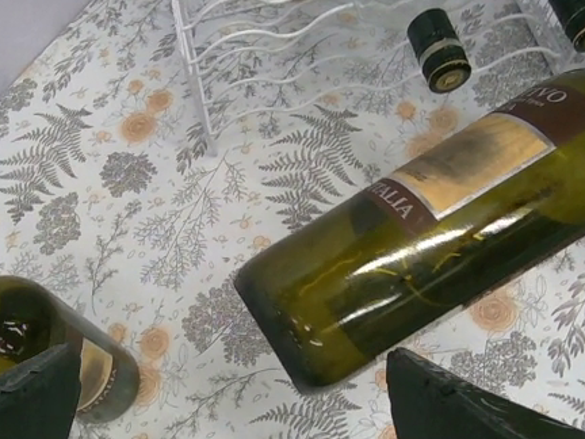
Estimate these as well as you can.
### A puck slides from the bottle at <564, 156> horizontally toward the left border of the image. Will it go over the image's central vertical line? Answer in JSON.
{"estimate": "yes"}

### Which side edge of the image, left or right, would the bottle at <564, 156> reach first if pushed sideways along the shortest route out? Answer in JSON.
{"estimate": "right"}

